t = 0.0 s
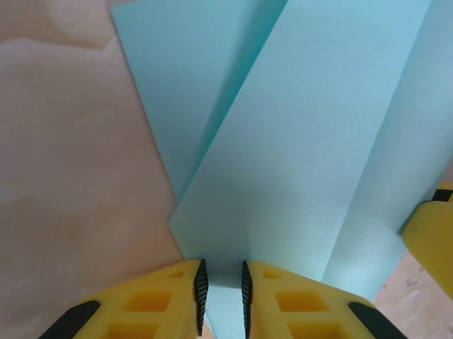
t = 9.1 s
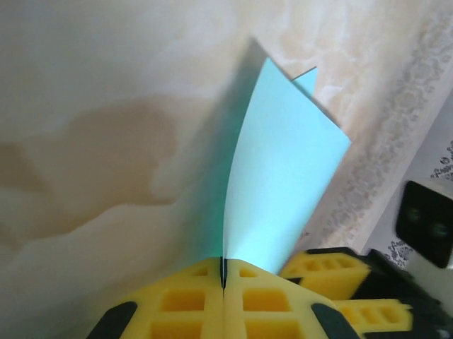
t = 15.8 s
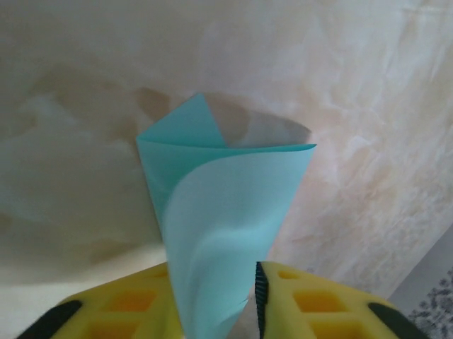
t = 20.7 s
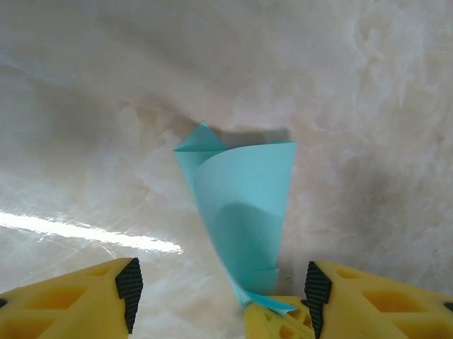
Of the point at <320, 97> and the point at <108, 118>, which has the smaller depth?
the point at <108, 118>
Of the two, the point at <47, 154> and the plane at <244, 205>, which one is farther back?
the plane at <244, 205>
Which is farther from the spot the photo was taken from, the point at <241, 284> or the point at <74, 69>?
the point at <241, 284>
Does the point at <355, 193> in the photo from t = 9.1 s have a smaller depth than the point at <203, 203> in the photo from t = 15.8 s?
no
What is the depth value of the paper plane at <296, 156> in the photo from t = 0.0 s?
9.0 cm
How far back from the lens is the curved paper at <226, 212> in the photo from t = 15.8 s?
10.4 cm
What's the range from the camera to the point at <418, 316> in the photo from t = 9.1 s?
13.7 cm
